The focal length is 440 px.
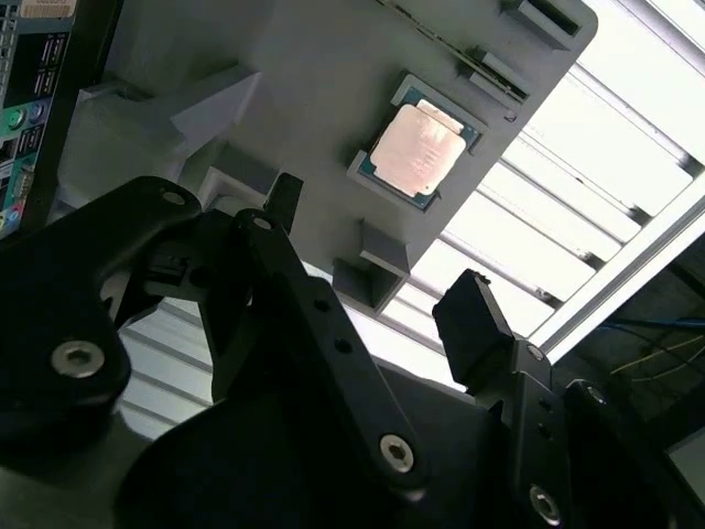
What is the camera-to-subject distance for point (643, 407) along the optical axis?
4.833 feet

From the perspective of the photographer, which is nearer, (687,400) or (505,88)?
(505,88)

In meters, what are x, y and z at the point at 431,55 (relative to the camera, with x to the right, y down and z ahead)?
(0.043, -0.111, 0.232)

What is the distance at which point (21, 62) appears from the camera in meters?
0.198

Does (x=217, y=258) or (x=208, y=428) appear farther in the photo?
(x=217, y=258)

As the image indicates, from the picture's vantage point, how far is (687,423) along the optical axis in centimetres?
118.5

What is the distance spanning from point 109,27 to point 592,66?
261mm

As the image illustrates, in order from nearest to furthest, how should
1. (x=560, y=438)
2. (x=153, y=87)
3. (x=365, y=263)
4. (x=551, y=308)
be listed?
1. (x=560, y=438)
2. (x=153, y=87)
3. (x=365, y=263)
4. (x=551, y=308)

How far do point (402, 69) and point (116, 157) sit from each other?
0.166 meters

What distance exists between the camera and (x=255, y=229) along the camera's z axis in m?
0.106

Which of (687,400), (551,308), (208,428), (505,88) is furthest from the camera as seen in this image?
(687,400)

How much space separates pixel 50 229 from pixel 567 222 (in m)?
0.288

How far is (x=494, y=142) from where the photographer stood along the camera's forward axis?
25.3 cm

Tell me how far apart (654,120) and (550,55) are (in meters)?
0.081

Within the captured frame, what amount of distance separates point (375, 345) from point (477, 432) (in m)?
0.259

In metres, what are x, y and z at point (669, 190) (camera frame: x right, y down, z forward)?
(0.202, -0.046, 0.274)

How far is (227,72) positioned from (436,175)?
12.4 centimetres

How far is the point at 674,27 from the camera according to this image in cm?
22.9

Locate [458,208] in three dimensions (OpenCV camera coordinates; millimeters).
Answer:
(68, -34, 276)

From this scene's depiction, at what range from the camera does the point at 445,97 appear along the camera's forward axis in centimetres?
23.2

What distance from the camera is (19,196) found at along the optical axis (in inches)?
9.99

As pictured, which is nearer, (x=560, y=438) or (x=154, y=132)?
(x=560, y=438)

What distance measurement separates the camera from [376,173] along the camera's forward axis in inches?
9.86
